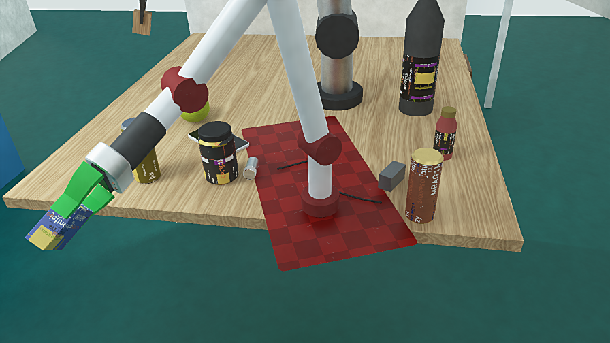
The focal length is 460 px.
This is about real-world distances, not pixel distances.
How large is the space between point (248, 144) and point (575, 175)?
2.123 m

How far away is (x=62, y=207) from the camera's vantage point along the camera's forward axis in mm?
580

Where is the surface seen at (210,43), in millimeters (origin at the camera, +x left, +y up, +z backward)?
(133, 181, -657)

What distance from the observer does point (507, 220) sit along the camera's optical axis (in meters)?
0.842

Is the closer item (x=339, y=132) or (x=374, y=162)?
(x=374, y=162)

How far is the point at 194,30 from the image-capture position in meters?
1.828

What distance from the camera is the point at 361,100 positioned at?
4.111 feet

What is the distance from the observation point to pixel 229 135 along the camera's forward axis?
0.919m

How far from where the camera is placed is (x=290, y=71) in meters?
0.702

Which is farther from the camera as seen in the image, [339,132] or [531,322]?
[531,322]

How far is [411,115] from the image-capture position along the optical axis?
119.0 centimetres

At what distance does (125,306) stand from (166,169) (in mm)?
1076

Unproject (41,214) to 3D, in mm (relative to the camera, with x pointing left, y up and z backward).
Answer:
(1339, -220, -2362)

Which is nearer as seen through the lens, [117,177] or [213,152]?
[117,177]

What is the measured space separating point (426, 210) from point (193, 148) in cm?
56.5

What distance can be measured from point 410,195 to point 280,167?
304 mm

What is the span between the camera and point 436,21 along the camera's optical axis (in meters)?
1.060
